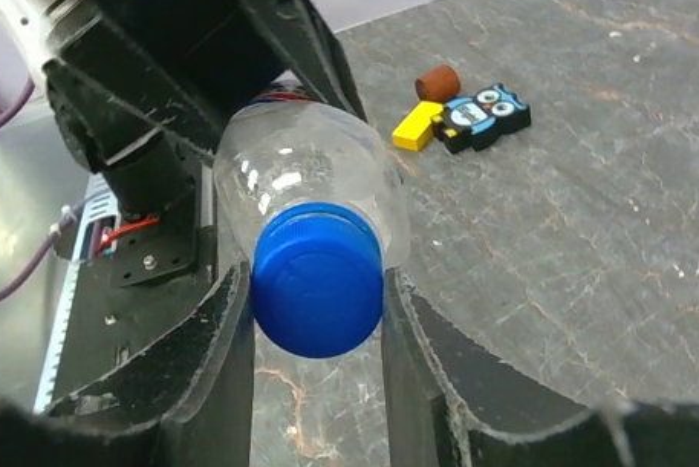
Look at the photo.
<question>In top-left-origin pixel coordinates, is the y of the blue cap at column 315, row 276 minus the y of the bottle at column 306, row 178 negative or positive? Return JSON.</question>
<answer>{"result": "positive"}</answer>
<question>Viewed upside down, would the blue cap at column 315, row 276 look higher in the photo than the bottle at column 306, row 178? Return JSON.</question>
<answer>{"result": "yes"}</answer>
